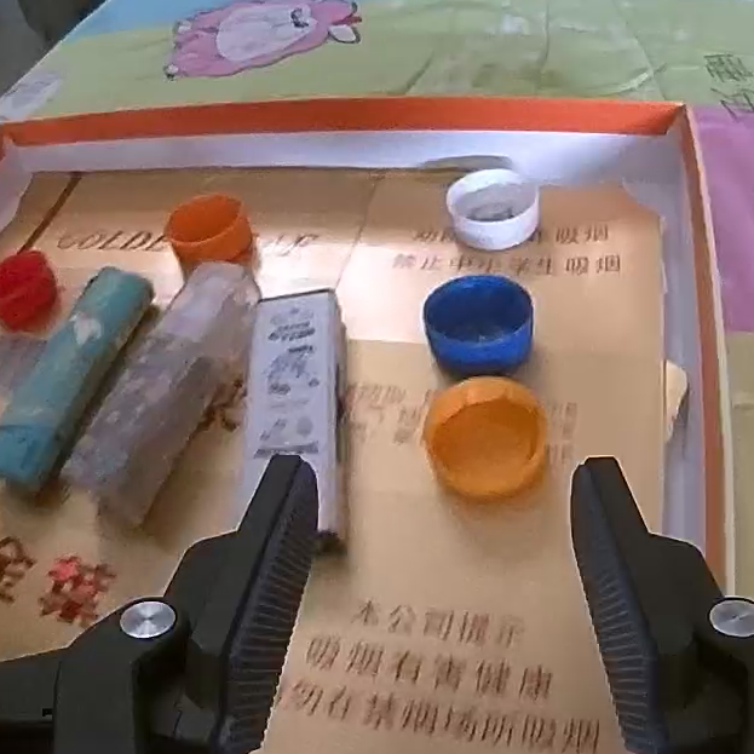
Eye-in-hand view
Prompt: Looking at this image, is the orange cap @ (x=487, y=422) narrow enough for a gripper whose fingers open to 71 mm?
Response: yes

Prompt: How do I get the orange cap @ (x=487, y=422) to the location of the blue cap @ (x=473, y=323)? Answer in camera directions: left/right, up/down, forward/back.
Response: left 3 mm, then up 24 mm, then forward 21 mm

